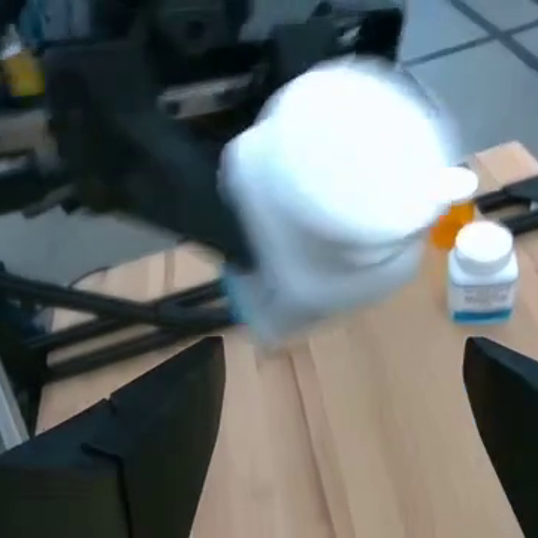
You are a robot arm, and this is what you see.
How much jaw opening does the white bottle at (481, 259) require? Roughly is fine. 5 cm
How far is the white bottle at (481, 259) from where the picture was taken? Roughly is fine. 34 cm
